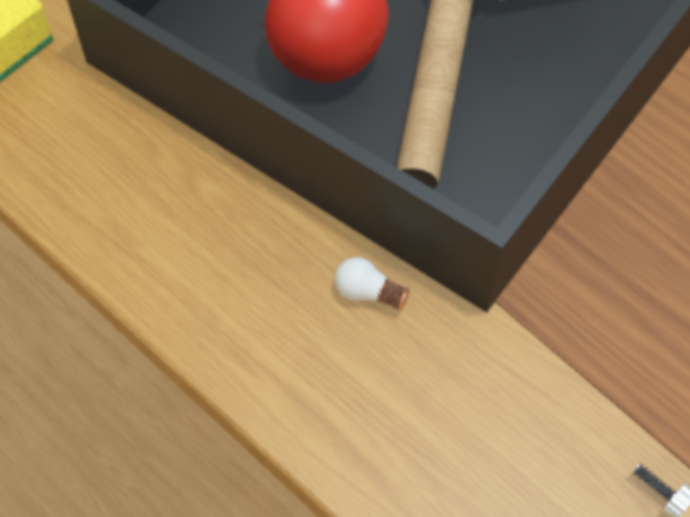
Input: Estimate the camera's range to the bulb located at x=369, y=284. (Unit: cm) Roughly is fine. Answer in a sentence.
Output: The bulb located at x=369, y=284 sits about 65 centimeters away.
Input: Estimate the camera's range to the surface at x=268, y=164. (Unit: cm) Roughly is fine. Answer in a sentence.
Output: The surface at x=268, y=164 sits about 70 centimeters away.
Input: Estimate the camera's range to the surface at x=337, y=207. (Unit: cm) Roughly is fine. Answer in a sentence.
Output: The surface at x=337, y=207 sits about 68 centimeters away.
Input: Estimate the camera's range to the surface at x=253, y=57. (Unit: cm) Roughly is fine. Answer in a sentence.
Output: The surface at x=253, y=57 sits about 75 centimeters away.
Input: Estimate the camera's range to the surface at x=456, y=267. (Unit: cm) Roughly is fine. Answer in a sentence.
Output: The surface at x=456, y=267 sits about 65 centimeters away.
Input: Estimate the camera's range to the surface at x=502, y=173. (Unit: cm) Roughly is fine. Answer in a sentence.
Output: The surface at x=502, y=173 sits about 71 centimeters away.
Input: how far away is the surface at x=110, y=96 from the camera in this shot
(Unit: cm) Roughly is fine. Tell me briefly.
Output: Maybe 74 centimeters.
